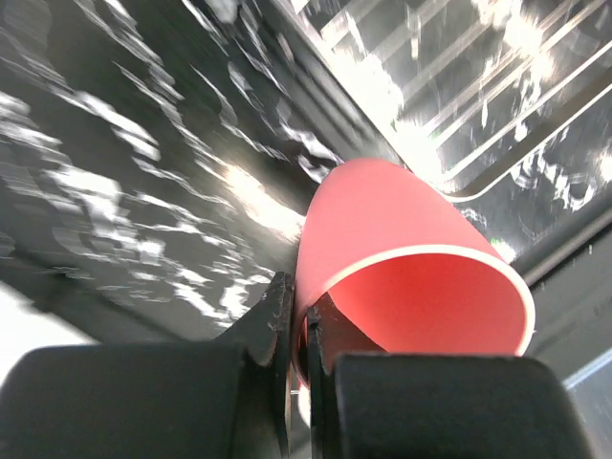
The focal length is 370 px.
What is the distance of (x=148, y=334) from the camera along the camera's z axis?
1.076 ft

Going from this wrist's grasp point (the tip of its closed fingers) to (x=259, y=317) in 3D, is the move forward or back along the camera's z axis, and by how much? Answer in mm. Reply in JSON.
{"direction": "back", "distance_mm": 53}

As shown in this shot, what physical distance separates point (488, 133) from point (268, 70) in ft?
0.577

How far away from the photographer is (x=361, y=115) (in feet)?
0.913

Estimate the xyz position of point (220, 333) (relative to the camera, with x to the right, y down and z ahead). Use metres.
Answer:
(-0.020, 0.023, 0.086)

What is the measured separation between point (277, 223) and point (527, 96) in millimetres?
217

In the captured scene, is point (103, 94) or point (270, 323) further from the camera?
point (103, 94)

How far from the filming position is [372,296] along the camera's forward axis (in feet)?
0.598

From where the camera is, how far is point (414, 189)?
0.475 feet

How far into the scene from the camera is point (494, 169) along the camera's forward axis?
302 mm

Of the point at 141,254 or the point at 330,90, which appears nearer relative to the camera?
the point at 330,90

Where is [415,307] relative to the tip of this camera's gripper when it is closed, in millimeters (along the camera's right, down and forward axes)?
(50, 14, 18)

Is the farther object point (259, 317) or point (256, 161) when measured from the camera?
point (256, 161)

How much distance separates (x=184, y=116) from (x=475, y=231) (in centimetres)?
22.3

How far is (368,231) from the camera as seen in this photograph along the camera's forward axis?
115 mm

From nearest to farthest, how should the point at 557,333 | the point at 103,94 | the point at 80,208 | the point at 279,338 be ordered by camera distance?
the point at 279,338, the point at 103,94, the point at 80,208, the point at 557,333

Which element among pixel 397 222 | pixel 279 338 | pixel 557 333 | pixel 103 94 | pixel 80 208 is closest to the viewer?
pixel 279 338

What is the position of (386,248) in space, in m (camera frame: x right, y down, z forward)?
(0.022, 0.004, 0.103)

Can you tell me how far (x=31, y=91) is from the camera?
0.255 metres

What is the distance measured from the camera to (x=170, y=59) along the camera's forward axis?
255mm

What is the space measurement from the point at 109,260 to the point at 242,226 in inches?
4.43

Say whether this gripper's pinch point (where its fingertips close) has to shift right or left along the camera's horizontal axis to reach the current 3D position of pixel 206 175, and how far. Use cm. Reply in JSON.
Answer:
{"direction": "left", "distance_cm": 7.5}

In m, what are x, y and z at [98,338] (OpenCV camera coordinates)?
(-0.172, 0.088, 0.305)

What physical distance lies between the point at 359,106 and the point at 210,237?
6.07 inches

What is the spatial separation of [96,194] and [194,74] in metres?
0.119

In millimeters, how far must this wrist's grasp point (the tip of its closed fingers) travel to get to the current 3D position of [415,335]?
55

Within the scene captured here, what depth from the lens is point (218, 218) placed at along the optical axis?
0.297 metres
